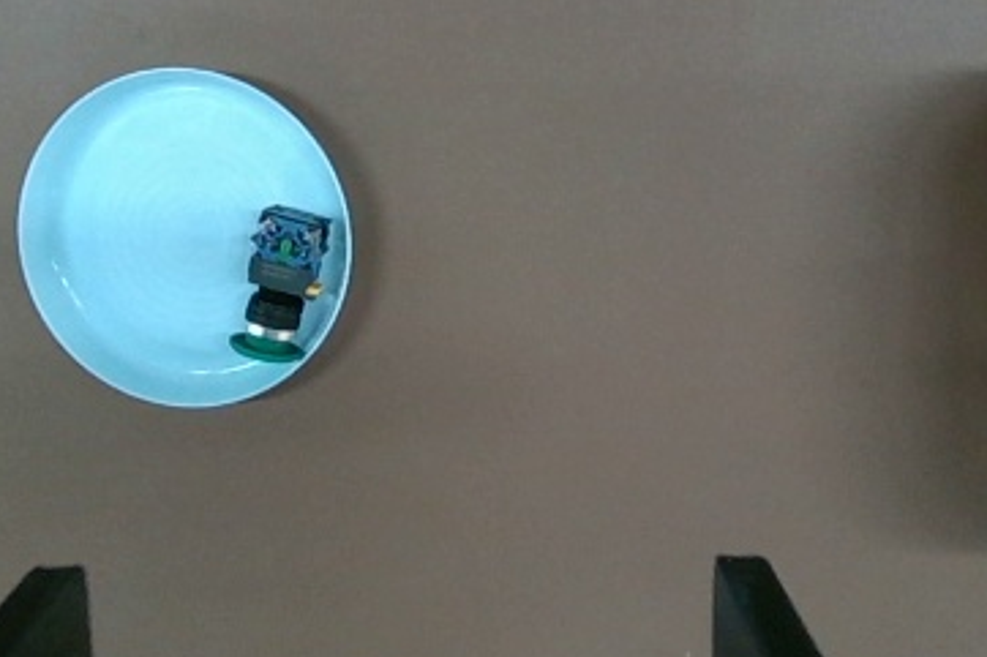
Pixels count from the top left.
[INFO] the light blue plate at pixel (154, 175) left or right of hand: Left
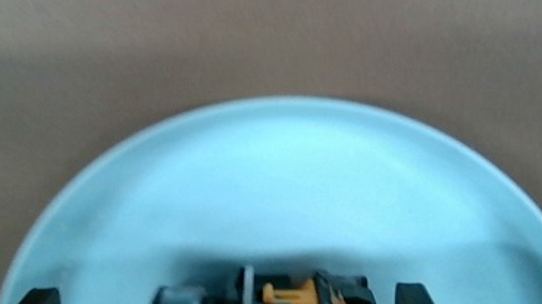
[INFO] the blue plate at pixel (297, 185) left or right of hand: Right
